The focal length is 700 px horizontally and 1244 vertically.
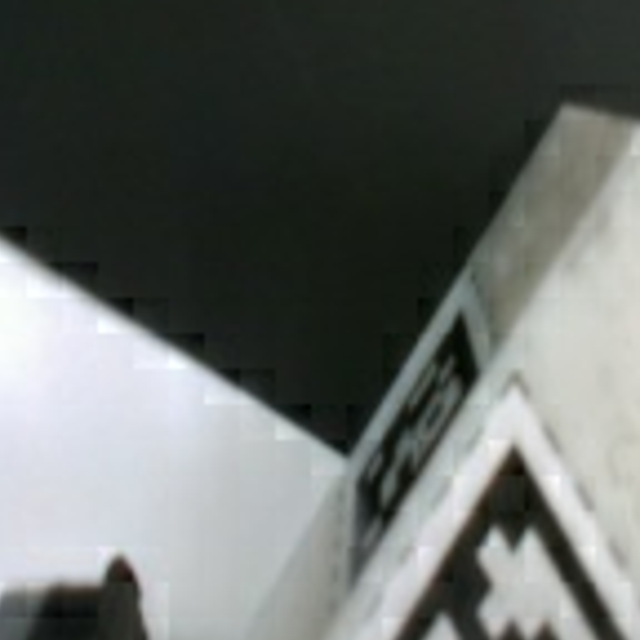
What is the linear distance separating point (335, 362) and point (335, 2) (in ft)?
0.094

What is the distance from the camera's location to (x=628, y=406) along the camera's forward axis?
0.070 metres

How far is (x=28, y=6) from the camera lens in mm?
100

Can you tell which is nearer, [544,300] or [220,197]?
[544,300]

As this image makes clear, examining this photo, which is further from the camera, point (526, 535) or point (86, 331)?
point (86, 331)

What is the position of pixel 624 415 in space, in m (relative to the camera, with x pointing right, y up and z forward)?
(0.031, -0.006, 0.070)

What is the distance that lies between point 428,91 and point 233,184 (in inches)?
1.12

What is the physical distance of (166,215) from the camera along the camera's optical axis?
10.1 cm

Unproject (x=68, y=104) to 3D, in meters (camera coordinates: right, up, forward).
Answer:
(-0.035, 0.017, 0.101)

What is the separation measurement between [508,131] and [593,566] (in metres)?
0.038

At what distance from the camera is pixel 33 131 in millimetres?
102

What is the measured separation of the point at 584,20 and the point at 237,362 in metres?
0.056

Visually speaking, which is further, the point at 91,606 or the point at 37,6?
the point at 37,6

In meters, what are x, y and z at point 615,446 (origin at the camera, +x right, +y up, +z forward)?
(0.030, -0.007, 0.070)

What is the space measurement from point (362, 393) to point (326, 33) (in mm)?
29

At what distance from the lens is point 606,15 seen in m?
0.092

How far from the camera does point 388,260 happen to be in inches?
3.90

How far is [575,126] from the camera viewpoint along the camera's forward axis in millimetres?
86

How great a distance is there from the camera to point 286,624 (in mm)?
91

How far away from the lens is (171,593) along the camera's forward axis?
0.352ft

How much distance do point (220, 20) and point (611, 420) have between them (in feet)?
0.194
